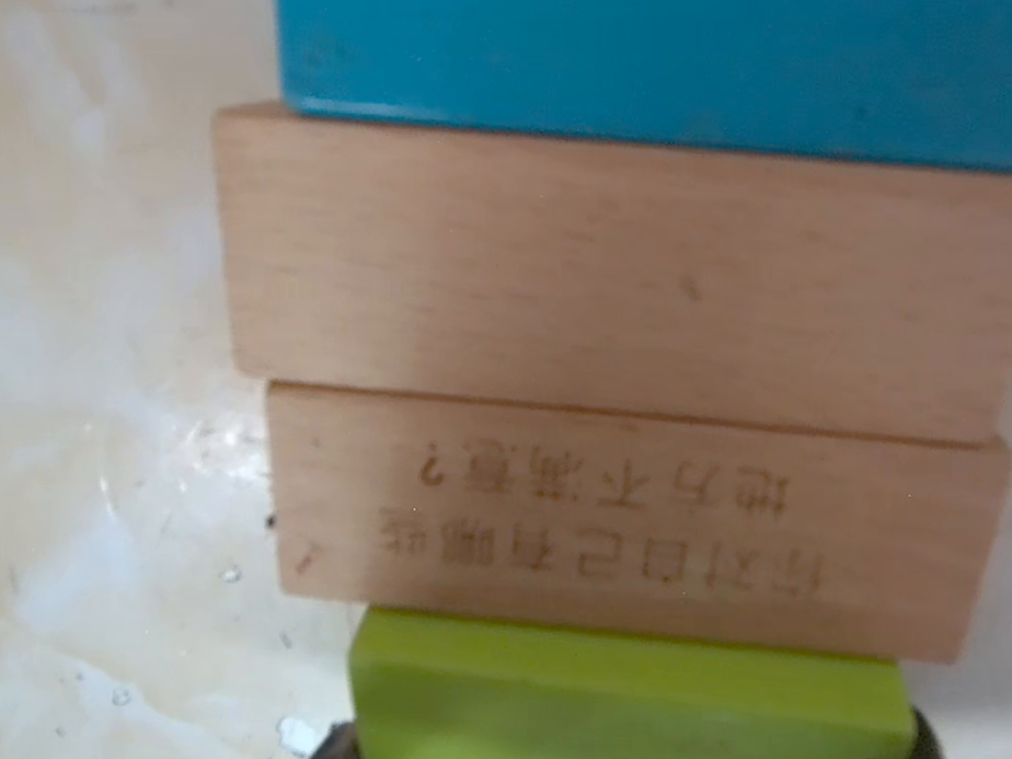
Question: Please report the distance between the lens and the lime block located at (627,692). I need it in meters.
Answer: 0.078

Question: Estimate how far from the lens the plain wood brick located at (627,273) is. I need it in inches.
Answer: 2.6

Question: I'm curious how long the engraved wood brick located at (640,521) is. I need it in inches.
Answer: 2.9

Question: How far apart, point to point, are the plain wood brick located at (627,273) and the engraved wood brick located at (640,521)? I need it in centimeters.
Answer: 2.4

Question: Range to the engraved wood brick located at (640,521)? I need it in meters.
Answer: 0.075

